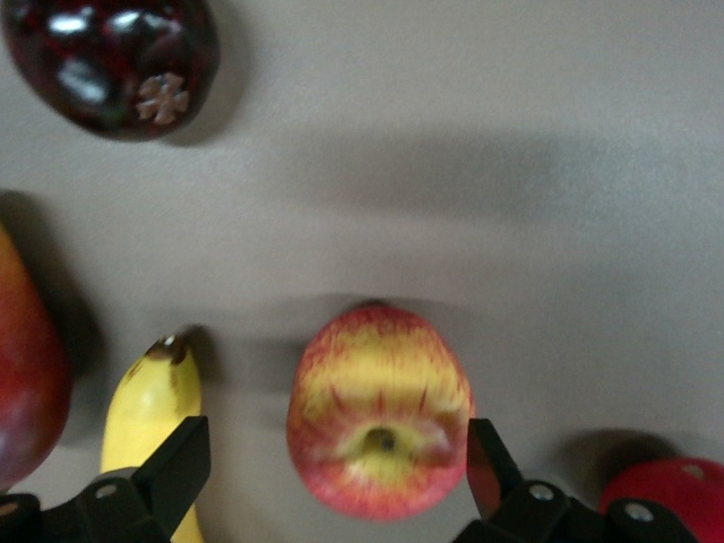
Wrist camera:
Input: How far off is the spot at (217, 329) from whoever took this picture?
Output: The depth is 20.2 centimeters.
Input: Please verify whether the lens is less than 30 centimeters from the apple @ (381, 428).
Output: yes
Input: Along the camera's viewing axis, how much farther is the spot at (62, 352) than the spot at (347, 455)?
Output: Close to 3.8 centimeters.
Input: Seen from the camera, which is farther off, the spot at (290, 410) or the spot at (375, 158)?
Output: The spot at (375, 158), I'd say.
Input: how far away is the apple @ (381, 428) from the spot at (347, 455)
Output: Around 1.4 centimeters, point to point.
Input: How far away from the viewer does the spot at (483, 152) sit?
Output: 18.1 centimeters from the camera.
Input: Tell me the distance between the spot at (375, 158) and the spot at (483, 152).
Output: The distance is about 4.5 centimeters.
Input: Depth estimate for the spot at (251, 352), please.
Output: Roughly 20.5 centimeters from the viewpoint.
